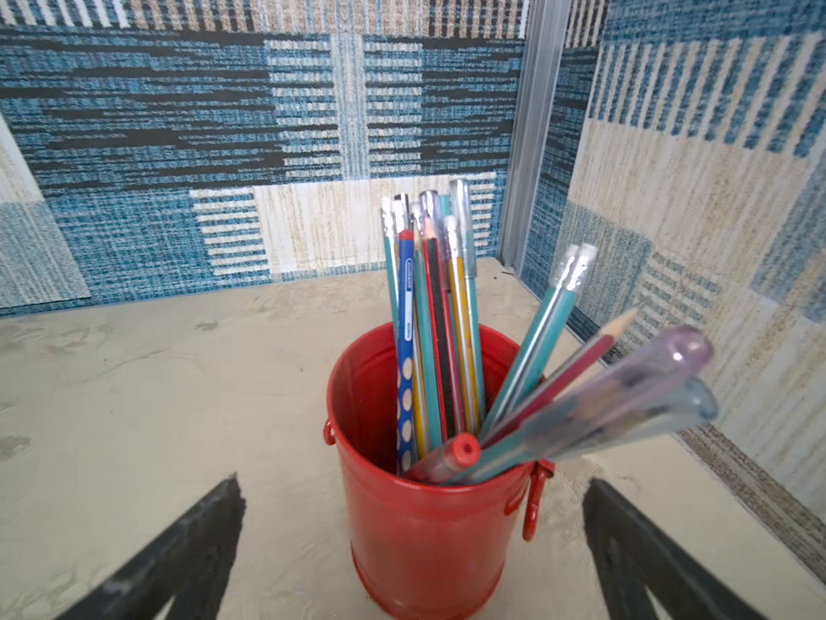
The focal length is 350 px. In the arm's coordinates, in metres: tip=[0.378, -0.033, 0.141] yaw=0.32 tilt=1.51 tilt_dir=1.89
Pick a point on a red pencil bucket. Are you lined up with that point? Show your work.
Red pencil bucket: at (424, 525)
Where the gripper would land if lowered straight down: below the picture
Offset right in the picture ≈ 0.003 m
Offset up in the picture ≈ 0.018 m
Picture right, in the arm's axes = (cos(yaw), sin(yaw)) = (cos(0.32), sin(0.32)) = (0.949, 0.315)
Picture up, in the arm's axes = (-sin(yaw), cos(yaw)) = (-0.315, 0.949)
Move = offset right × picture right + offset up × picture up = 0.003 × (0.949, 0.315) + 0.018 × (-0.315, 0.949) = (-0.003, 0.018) m
Goal = tip + move = (0.378, -0.033) + (-0.003, 0.018) = (0.375, -0.015) m
Distance to move = √((-0.003)² + 0.018²) = 0.018 m
Lined up (within 0.02 m)? 0.018 < 0.02, so yes
